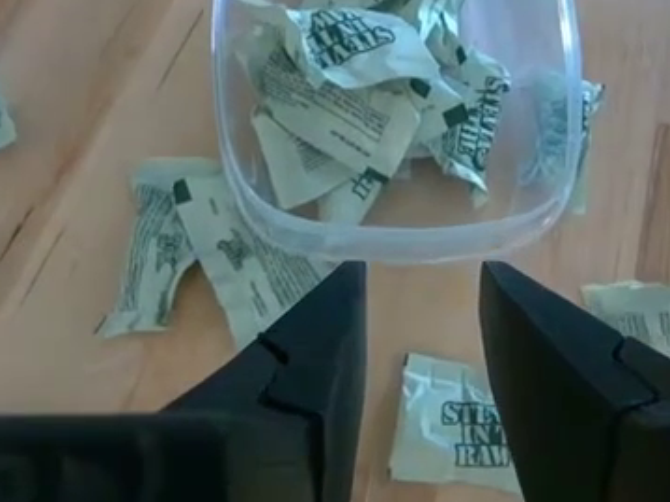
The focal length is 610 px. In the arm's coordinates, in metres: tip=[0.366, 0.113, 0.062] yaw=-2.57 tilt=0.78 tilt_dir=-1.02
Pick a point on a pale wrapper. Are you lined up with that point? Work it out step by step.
Pale wrapper: at (450, 448)
Where the gripper would land if lowered vertically: (411, 359)
Error right in the picture ~ 0.010 m
Error up in the picture ~ -0.025 m
Picture right, in the arm's axes = (cos(yaw), sin(yaw)) = (cos(-2.57), sin(-2.57)) = (-0.841, -0.541)
Picture up, in the arm's axes = (-sin(yaw), cos(yaw)) = (0.541, -0.841)
Move = error right * picture right + error up * picture up = 0.010 * (-0.841, -0.541) + (-0.025) * (0.541, -0.841) = (-0.022, 0.016) m
New position = tip + move = (0.366, 0.113) + (-0.022, 0.016) = (0.344, 0.129) m
Length of the move = sqrt((-0.022)**2 + 0.016**2) = 0.027 m
Lined up (within 0.02 m)? 0.027 >= 0.02, so no
